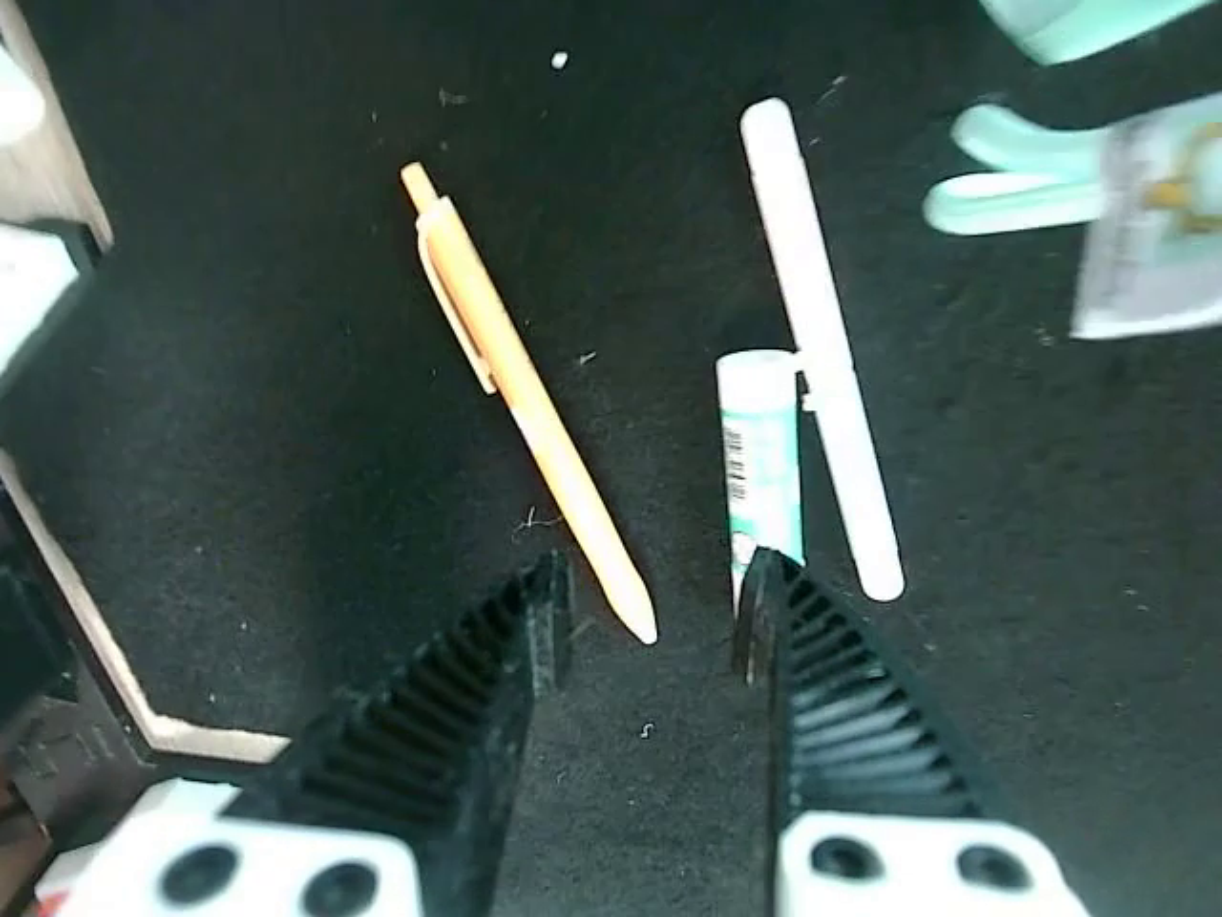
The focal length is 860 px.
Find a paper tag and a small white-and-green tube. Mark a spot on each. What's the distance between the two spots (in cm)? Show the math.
Paper tag: pixel (1150, 228), depth ≈ 24.6 cm
Small white-and-green tube: pixel (762, 488), depth ≈ 23.7 cm
Difference across the image ≈ 13.4 cm
Depth difference = 24.6 - 23.7 = 0.9 cm
Straight-line distance = sqrt(difference across the image^2 + depth difference^2) = sqrt(13.4^2 + 0.9^2) = 13.4 cm
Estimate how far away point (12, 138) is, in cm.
20.8
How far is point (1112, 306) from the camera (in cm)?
25.3
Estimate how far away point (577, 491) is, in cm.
24.6
